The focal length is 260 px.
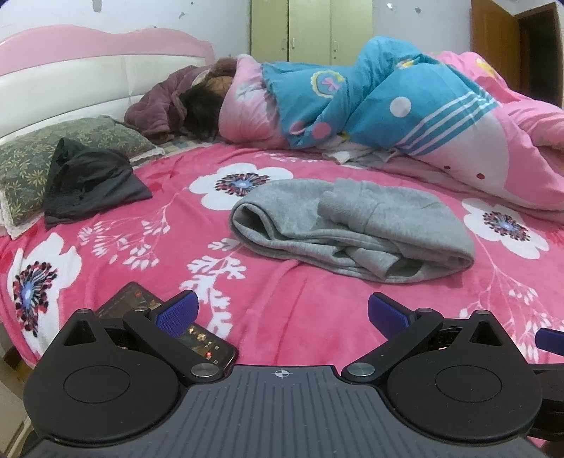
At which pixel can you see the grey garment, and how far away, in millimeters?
(349,229), 338 millimeters

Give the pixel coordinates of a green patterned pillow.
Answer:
[25, 166]

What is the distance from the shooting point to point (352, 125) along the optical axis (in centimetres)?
70.2

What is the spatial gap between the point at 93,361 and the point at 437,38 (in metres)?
2.98

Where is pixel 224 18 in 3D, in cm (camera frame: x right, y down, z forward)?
(-44.4, -160.2, 148.1)

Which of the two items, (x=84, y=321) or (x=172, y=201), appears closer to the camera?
(x=84, y=321)

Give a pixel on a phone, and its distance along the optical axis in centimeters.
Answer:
(201,338), 22.5 centimeters

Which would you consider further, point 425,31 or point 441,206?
point 425,31

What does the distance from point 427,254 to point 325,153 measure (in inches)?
22.20

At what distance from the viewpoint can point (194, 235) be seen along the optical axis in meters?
0.39

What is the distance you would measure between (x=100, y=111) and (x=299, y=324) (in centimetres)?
100.1

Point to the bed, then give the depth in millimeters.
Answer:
(282, 317), 258 millimeters

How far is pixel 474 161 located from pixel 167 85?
1079mm

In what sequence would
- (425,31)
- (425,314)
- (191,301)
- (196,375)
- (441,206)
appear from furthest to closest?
(425,31) → (441,206) → (191,301) → (425,314) → (196,375)

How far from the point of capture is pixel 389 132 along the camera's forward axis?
0.62m

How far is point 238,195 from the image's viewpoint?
20.94 inches

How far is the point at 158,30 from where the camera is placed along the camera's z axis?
91.6 centimetres

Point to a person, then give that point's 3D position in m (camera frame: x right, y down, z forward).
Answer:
(204, 102), at (-0.285, -0.465, 0.853)

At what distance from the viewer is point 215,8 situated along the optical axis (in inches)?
52.77

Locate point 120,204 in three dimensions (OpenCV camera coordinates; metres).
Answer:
(-0.342, -0.055, 0.480)

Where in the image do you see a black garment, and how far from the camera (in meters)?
(88,183), 0.482 meters

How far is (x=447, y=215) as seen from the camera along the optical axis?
37.2 centimetres

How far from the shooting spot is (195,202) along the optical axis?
19.58 inches
